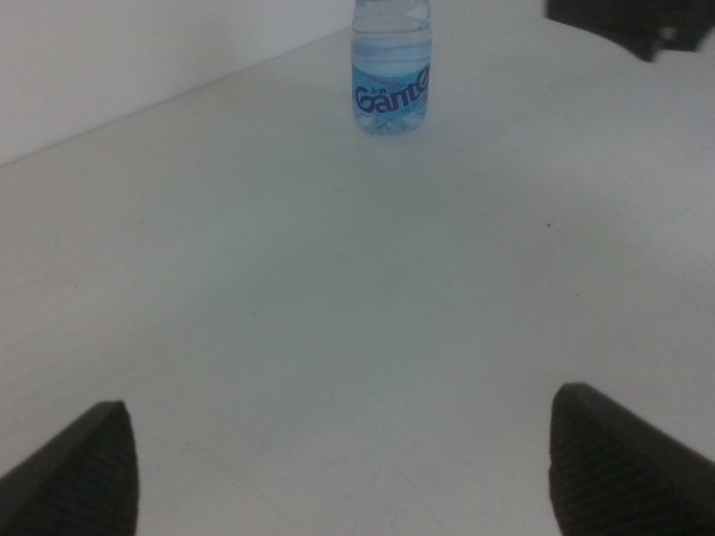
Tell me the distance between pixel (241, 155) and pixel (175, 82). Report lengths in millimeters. Roughly 108 mm in a straight line.
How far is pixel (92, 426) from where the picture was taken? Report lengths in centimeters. The camera is 10.1 cm from pixel (92, 426).
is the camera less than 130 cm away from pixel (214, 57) Yes
